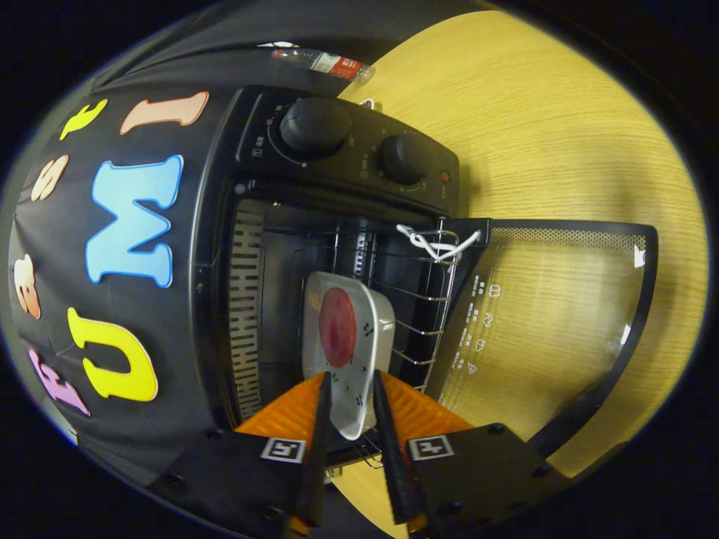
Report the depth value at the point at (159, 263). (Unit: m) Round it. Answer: 0.47 meters.
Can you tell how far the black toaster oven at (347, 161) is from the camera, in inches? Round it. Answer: 5 inches.
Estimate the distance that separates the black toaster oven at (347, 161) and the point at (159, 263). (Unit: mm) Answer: 618 millimeters.
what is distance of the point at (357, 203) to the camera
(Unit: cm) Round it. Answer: 13 centimeters.
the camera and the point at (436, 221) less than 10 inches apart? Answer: Yes.
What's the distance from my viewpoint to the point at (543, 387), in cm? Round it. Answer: 11 centimeters.
